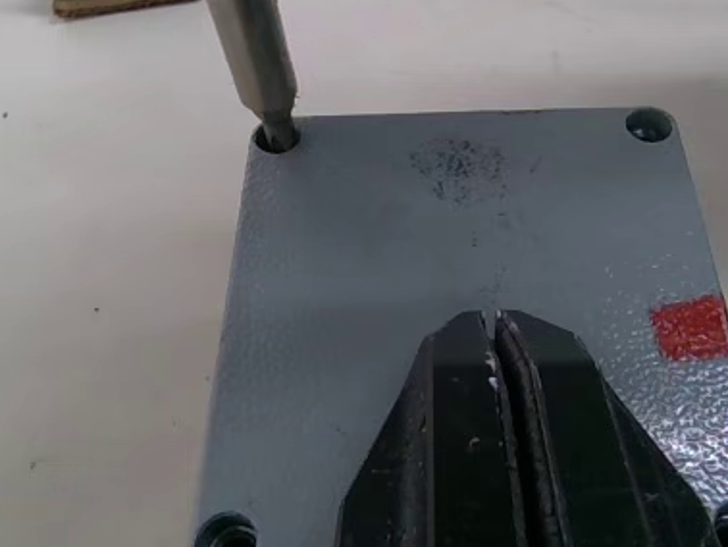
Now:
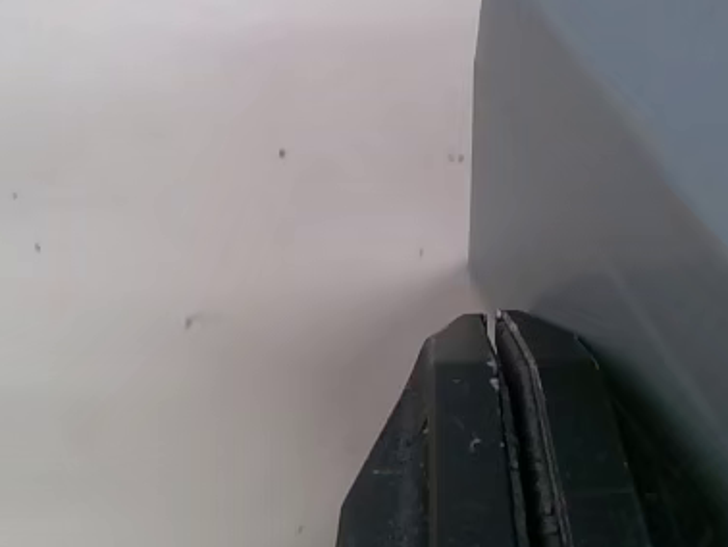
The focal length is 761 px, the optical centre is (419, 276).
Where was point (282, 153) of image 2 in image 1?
[95, 308]
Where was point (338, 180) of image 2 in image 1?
[137, 328]
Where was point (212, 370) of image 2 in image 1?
[51, 499]
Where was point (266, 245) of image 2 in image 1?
[85, 392]
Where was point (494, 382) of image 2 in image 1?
on the gripper
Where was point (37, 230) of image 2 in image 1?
out of view
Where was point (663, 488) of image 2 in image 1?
on the gripper
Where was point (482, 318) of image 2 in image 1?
on the gripper
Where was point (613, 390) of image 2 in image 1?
on the gripper
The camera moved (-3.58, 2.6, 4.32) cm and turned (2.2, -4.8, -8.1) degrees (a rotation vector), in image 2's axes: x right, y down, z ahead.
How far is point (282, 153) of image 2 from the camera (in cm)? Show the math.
Same point in image 1: (95, 308)
Lens distortion: small
With the camera's turn undone = (95, 308) rotated by (-2.2, 4.8, 8.1) degrees = (164, 296)
Parallax in y = 296 - 153 = 143 px
Pixels from centre = 296 - 276 = 20 px
Depth = (focal length · move down - pixels from centre · move ahead) / parallax = (761 · 2.6 - 20 · 4.32) / 143 = (1978.6 - 86.4) / 143 = 1892.2 / 143 = 13.2 cm
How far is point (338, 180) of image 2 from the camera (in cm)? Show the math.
Same point in image 1: (137, 328)
Lens distortion: small
With the camera's turn undone = (137, 328) rotated by (-2.2, 4.8, 8.1) degrees = (200, 321)
Parallax in y = 321 - 180 = 141 px
Pixels from centre = 321 - 276 = 45 px
Depth = (focal length · move down - pixels from centre · move ahead) / parallax = (761 · 2.6 - 45 · 4.32) / 141 = (1978.6 - 194.4) / 141 = 1784.2 / 141 = 12.7 cm
